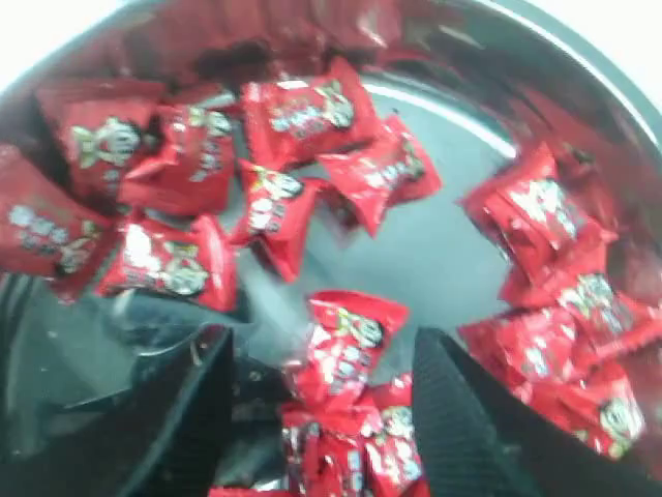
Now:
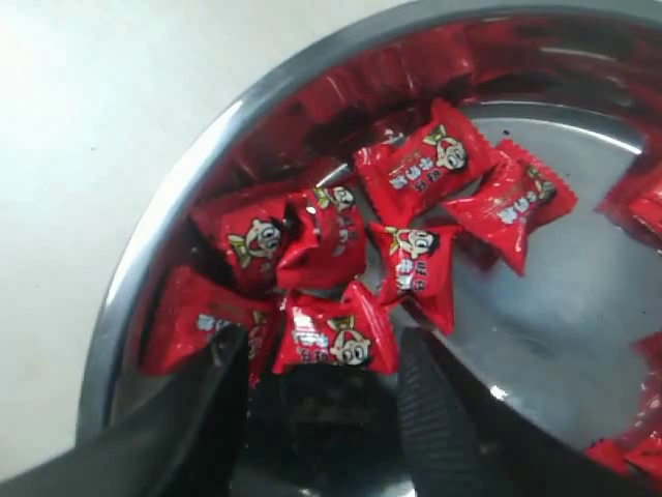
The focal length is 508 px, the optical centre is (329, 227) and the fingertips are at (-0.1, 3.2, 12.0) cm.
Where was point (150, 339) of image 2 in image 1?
out of view
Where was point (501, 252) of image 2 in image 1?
[360, 213]
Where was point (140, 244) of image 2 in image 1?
out of view
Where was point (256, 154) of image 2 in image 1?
[132, 49]
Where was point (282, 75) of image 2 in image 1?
out of view
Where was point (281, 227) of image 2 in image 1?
[141, 136]
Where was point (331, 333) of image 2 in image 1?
[166, 257]
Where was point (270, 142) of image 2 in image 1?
[153, 41]
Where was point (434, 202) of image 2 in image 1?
[311, 156]
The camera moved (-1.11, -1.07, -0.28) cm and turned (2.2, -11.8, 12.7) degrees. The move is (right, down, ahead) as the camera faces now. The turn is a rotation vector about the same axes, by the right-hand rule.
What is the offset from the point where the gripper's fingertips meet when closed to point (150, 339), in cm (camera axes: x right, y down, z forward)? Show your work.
In image 1: out of view, so can't triangulate
Estimated depth ~ 13.7 cm
Right of the camera = (x - centre x) * depth / focal length = (150 - 329) * 13.7 / 508 = -4.8 cm
Down from the camera = (y - centre y) * depth / focal length = (339 - 227) * 13.7 / 508 = 3.0 cm
From the fingertips = (right, down, depth) - fingertips = (-4.8, 3.0, 13.7) - (-0.1, 3.2, 12.0) = (-4.7, -0.2, 1.7) cm
Between the fingers? no
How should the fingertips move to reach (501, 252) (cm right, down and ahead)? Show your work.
In image 1: (360, 213)
Lens distortion: small
With the camera's turn undone = (360, 213) rotated by (-2.2, 11.8, -12.7) degrees = (465, 214)
Parallax in y = 214 - 252 = -38 px
Pixels from centre = 214 - 227 = -13 px
Depth = (focal length * move down - pixels from centre * move ahead) / parallax = (508 * (-1.07) - (-13) * (-0.28)) / (-38) = (-543.56 - 3.64) / (-38) = -547.2 / (-38) = 14.4 cm
Right of the camera = (x - centre x) * depth / focal length = (501 - 329) * 14.4 / 508 = 4.9 cm
Down from the camera = (y - centre y) * depth / focal length = (252 - 227) * 14.4 / 508 = 0.7 cm
From the fingertips = (right, down, depth) - fingertips = (4.9, 0.7, 14.4) - (-0.1, 3.2, 12.0) = (5.0, -2.5, 2.4) cm
Between the fingers? no
